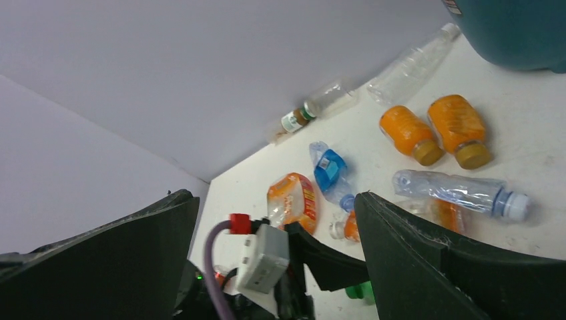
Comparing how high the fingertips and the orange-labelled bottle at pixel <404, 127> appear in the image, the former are lower.
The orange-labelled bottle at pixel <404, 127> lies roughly 16.3 inches from the fingertips.
